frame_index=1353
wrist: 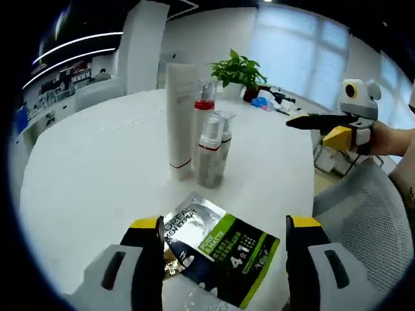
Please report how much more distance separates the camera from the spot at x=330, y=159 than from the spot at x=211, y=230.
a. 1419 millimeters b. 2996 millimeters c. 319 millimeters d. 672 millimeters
a
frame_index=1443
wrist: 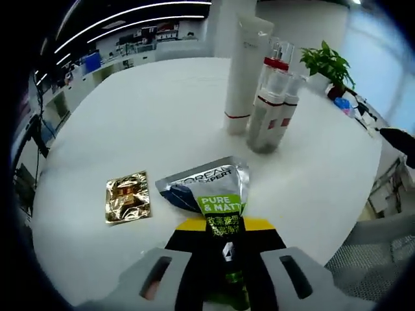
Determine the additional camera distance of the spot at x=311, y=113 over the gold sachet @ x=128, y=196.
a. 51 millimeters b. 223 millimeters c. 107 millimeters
b
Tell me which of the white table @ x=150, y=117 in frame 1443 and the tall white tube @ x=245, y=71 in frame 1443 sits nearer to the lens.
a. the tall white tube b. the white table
a
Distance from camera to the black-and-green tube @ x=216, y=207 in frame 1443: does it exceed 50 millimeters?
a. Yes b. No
a
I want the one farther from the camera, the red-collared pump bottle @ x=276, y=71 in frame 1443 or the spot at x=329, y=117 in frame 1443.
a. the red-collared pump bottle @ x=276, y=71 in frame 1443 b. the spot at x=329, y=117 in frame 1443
b
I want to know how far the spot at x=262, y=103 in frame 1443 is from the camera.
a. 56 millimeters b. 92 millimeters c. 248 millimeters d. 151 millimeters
d
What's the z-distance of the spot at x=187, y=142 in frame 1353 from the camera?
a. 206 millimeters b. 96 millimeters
a
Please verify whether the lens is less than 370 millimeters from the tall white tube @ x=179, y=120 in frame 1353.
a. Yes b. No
a
